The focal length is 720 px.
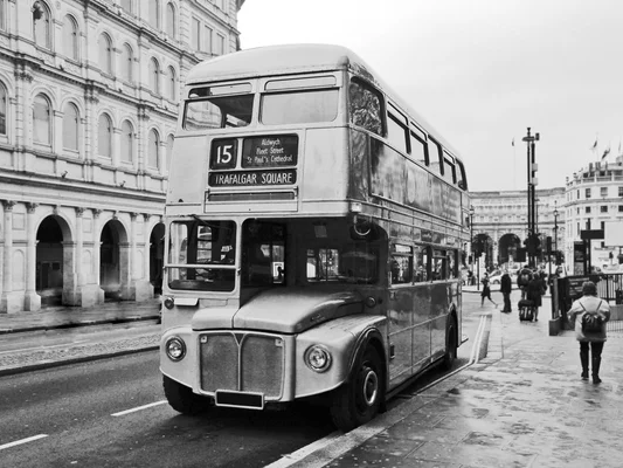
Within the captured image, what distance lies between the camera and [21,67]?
103 feet

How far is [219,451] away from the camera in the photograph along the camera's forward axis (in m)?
7.59

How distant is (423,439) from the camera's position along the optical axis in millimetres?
7542

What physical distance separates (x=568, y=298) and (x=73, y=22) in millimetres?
26592

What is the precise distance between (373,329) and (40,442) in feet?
13.0

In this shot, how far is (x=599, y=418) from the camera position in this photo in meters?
8.76

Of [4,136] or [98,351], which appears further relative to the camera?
[4,136]

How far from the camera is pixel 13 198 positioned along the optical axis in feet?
101

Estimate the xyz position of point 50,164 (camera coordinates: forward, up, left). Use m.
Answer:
(33.26, 3.21, 12.03)

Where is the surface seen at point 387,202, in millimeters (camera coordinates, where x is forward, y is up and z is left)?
(9446, 403, -989)

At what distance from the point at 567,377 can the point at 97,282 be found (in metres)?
28.6

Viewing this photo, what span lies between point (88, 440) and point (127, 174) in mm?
32390

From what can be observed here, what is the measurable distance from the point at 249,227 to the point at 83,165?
29.0m

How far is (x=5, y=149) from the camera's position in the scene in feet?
100

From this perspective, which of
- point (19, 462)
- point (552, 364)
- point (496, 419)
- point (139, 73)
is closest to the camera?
point (19, 462)

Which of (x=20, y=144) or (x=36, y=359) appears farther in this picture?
(x=20, y=144)

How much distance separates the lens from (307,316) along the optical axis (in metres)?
7.97

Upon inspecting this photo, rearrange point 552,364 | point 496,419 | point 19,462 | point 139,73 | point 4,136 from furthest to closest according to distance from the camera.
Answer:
point 139,73 → point 4,136 → point 552,364 → point 496,419 → point 19,462

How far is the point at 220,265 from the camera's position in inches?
331

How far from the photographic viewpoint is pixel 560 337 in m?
19.1

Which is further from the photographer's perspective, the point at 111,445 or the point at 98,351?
the point at 98,351

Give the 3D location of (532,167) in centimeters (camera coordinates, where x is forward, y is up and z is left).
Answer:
(3366, 305, -1022)

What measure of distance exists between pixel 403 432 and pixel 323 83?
4050mm
